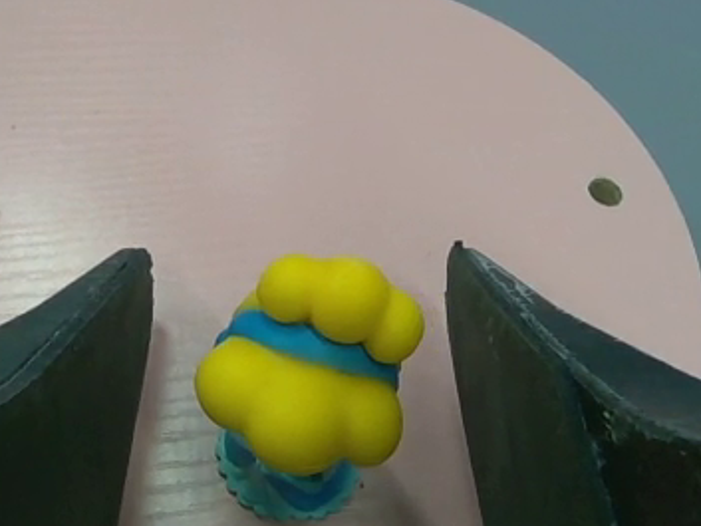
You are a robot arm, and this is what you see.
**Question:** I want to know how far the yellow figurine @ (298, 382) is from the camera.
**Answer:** approx. 10.1 cm

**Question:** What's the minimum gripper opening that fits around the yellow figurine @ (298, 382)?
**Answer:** approx. 2.9 cm

